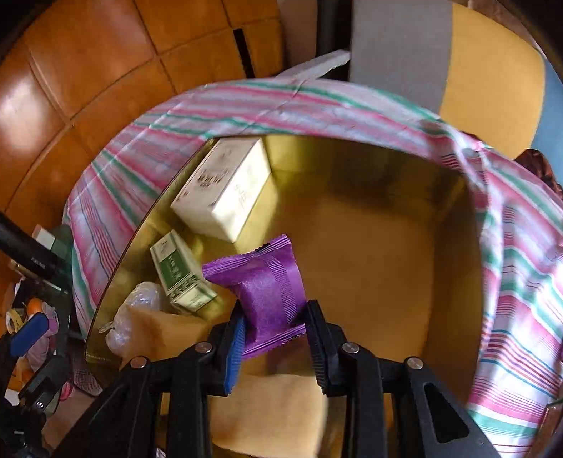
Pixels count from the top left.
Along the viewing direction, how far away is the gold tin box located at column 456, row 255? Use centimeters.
14.3 cm.
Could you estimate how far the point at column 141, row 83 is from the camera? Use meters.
That's 0.533 m.
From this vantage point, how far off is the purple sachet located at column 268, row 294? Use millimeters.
Roughly 103 mm from the viewpoint.
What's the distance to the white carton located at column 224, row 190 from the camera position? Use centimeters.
It's about 17.7 cm away.
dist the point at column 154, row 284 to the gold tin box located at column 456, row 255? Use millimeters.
Roughly 263 mm in a straight line.
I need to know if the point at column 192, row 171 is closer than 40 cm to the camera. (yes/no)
Yes
